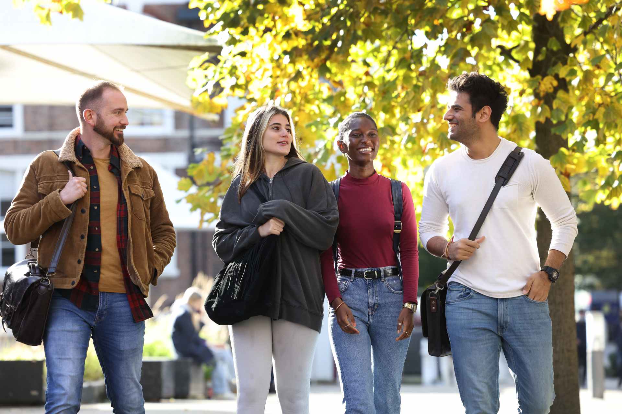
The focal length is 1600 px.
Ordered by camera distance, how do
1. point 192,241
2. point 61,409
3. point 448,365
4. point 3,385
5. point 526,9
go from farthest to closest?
point 192,241, point 448,365, point 3,385, point 526,9, point 61,409

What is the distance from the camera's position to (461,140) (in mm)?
8277

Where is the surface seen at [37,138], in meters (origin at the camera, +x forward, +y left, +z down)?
(50.67, 8.66, -2.17)

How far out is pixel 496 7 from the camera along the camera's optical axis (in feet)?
39.7

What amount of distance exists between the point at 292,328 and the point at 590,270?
164 ft

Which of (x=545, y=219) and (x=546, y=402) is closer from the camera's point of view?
(x=546, y=402)

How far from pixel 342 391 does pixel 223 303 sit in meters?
1.07

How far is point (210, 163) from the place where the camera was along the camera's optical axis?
15.0 meters

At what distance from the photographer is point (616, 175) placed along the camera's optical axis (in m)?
13.1

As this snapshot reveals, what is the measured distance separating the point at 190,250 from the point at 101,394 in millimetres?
30027

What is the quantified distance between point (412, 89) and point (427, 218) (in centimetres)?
471

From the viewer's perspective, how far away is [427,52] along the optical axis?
16.3 m

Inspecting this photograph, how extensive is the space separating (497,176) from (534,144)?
22.2 ft

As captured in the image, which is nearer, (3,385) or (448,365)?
(3,385)

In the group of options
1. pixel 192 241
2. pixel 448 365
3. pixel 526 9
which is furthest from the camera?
pixel 192 241

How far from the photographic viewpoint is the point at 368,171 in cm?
894

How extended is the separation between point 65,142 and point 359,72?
804 centimetres

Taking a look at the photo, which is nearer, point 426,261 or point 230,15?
point 230,15

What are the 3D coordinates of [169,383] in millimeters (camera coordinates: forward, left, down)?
(21580, 1899, 2374)

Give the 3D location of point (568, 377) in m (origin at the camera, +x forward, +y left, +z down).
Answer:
(13.80, -2.22, 1.47)

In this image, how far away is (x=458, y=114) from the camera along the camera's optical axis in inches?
324

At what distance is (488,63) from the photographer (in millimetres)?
16026

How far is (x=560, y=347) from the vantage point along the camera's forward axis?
13.8 m
